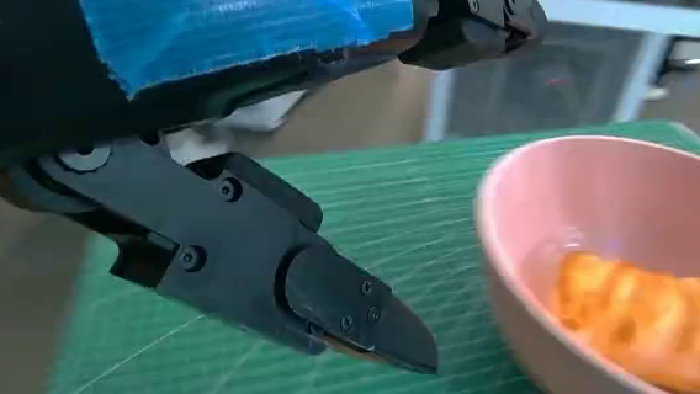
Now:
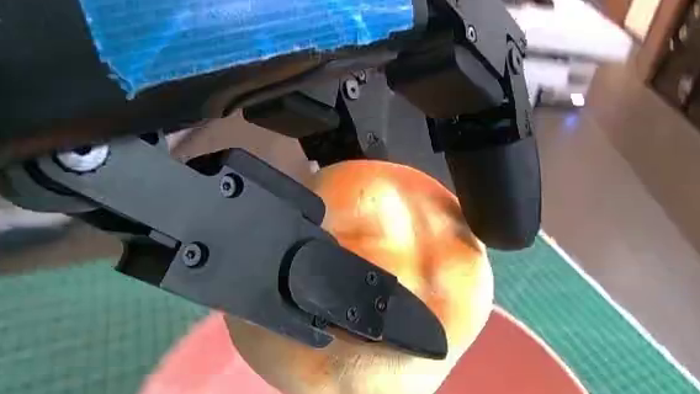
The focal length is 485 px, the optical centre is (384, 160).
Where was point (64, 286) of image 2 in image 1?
[315, 170]
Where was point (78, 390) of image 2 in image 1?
[353, 237]
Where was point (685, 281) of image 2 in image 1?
out of view
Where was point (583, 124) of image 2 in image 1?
out of view
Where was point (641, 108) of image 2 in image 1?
out of view
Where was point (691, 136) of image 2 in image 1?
out of view
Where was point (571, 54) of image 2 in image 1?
out of view
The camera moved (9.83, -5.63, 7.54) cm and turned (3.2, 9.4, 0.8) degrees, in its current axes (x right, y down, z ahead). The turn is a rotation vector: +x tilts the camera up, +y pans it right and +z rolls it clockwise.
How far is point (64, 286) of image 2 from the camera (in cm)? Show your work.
In image 1: (315, 170)
Lens distortion: small
With the camera's turn undone = (315, 170) rotated by (-3.2, -9.4, -0.8) degrees = (231, 200)
Shift in x = 231 − 64 = 167 px
Pixels from centre = 231 − 384 = -153 px
Depth = (focal length × move right − pixels from centre × move ahead) / shift = (485 × 9.83 − (-153) × 7.54) / 167 = (4767.55 − (-1153.62)) / 167 = 5921.17 / 167 = 35.5 cm
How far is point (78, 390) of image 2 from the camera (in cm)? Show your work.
In image 1: (353, 237)
Lens distortion: small
With the camera's turn undone = (353, 237) rotated by (-3.2, -9.4, -0.8) degrees = (272, 268)
Shift in x = 272 − 78 = 194 px
Pixels from centre = 272 − 384 = -112 px
Depth = (focal length × move right − pixels from centre × move ahead) / shift = (485 × 9.83 − (-112) × 7.54) / 194 = (4767.55 − (-844.48)) / 194 = 5612.03 / 194 = 28.9 cm
